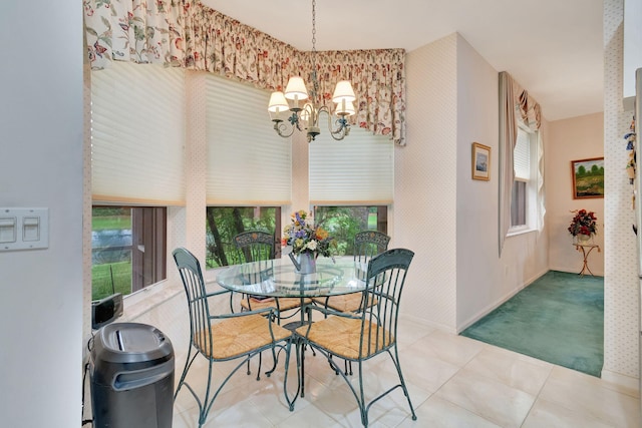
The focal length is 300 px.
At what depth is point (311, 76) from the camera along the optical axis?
3.12 metres

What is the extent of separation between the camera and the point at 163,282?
8.26 feet

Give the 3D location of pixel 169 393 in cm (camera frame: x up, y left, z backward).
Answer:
(-73, 61, -122)

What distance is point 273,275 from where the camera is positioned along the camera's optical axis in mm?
2234

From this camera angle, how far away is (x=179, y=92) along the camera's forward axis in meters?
2.52

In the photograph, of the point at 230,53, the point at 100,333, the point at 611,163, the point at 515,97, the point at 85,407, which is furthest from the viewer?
the point at 515,97

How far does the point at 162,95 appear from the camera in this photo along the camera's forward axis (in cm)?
230

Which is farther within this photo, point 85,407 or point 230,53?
point 230,53

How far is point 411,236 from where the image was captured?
3.26 m

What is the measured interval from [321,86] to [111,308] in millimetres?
2685

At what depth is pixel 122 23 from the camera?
5.45 feet

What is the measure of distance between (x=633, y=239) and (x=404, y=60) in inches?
97.8

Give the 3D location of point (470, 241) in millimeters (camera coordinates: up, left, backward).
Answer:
(-283, -1566, -3145)

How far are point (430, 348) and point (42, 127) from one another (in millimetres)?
2866

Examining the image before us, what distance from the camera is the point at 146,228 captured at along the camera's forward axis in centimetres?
235

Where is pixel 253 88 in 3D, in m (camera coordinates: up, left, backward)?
(1.25, 0.67, -2.99)

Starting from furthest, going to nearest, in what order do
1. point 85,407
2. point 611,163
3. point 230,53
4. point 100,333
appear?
1. point 230,53
2. point 611,163
3. point 85,407
4. point 100,333

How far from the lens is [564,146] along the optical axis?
220 inches

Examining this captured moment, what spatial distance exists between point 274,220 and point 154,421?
2.27 metres

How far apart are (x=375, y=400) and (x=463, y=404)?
23.8 inches

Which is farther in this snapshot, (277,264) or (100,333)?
(277,264)

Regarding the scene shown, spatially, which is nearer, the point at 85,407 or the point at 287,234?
the point at 85,407

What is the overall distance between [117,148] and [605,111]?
3.33m
